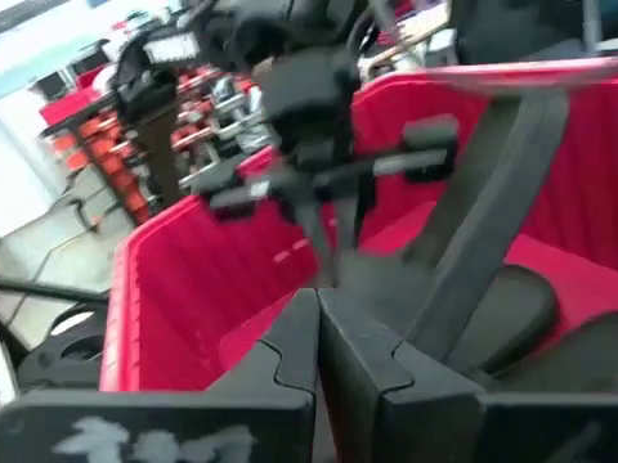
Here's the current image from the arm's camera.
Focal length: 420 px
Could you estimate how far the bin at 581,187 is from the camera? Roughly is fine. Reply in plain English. The bin at 581,187 appears at a camera distance of 384 mm.
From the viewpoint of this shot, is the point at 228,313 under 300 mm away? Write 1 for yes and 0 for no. 0
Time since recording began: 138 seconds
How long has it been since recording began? It has been 138 seconds since recording began.
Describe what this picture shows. A dark gripper is over a red plastic container holding dark items, with another blurry black device nearby and a cluttered room with orange and red items behind.
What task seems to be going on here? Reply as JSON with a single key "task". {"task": "handling dark items in a red container with a gripper"}
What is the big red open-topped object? A plastic bin
